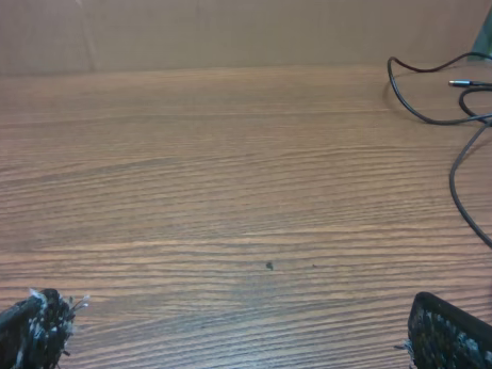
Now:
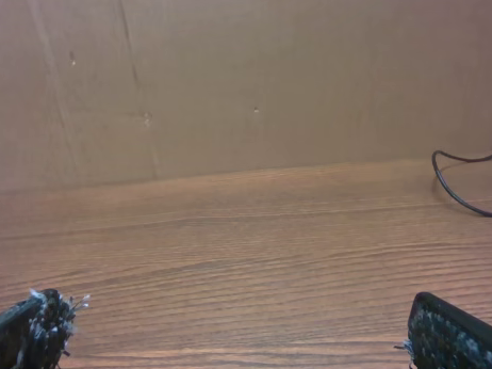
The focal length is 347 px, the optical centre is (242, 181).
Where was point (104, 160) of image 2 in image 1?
[29, 45]
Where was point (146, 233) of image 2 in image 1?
[86, 128]
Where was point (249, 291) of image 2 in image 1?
[201, 187]
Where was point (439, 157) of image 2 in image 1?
[393, 64]
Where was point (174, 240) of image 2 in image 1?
[118, 137]
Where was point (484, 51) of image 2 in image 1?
out of view
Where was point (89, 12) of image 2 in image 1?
out of view
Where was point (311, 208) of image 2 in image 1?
[264, 109]
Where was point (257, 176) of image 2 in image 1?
[208, 74]
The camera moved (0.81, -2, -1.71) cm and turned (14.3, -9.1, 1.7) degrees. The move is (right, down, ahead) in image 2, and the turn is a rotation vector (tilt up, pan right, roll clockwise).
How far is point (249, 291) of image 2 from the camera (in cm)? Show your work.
In image 1: (201, 187)
Lens distortion: small
With the camera's turn undone = (201, 187) rotated by (-14.3, 9.1, -1.7) degrees = (258, 276)
Disparity in y = 276 − 291 = -15 px
Pixels from centre = 276 − 181 = 95 px
Depth = (focal length × move down − pixels from centre × move ahead) / disparity = (347 × (-2) − 95 × (-1.71)) / (-15) = (-694 − (-162.45)) / (-15) = -531.55 / (-15) = 35.4 cm
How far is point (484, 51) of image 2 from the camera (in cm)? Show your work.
In image 1: out of view, so can't triangulate
Depth by eye ≈ 54.8 cm
